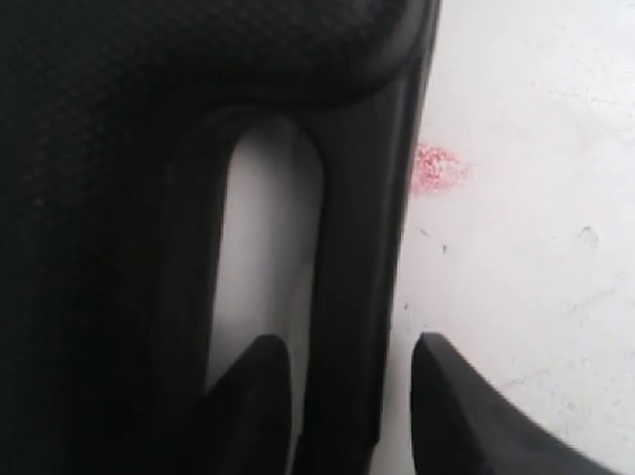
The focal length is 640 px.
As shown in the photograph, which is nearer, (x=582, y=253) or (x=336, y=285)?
(x=336, y=285)

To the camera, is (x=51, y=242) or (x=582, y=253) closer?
(x=51, y=242)

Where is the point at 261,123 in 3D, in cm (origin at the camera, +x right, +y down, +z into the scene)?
(-1.2, -2.5, 14.1)

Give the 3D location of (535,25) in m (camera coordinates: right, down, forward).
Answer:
(0.044, -0.043, 0.131)

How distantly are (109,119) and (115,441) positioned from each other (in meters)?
0.049

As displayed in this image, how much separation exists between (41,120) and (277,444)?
61mm

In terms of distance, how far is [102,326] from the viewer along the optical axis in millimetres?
96

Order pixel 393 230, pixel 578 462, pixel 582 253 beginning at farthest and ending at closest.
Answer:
1. pixel 582 253
2. pixel 393 230
3. pixel 578 462

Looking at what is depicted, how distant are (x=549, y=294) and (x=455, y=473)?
6.5cm

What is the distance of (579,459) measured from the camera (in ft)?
0.243

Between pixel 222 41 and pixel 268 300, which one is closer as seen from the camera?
pixel 222 41

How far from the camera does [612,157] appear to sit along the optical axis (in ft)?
0.431

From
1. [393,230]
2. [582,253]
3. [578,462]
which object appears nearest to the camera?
[578,462]

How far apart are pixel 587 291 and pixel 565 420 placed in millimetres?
29

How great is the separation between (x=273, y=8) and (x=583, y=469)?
0.221 feet

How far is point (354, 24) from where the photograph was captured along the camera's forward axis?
0.276ft

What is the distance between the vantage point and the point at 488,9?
5.18 inches

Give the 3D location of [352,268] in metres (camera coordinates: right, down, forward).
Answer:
(0.006, 0.005, 0.104)

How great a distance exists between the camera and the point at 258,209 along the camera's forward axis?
0.144 m

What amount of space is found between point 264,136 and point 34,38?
5.9 centimetres

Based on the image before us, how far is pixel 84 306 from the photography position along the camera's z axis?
3.72 inches

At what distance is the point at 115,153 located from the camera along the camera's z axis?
92mm

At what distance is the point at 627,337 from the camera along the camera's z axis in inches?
5.32
